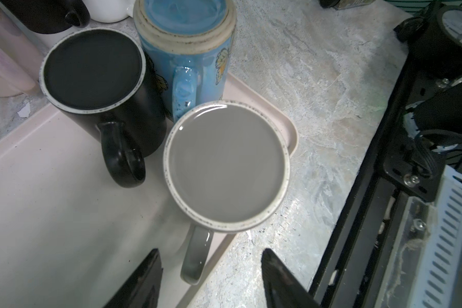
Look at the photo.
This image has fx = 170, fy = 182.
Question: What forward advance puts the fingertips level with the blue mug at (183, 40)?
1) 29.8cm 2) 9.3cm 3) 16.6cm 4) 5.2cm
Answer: 2) 9.3cm

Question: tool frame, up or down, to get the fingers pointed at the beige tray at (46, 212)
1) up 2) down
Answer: 2) down

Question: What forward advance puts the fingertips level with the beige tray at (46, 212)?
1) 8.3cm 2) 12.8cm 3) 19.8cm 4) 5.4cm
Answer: 1) 8.3cm

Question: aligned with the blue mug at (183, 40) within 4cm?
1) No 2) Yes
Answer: 1) No

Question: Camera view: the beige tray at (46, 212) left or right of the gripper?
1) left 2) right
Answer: 1) left

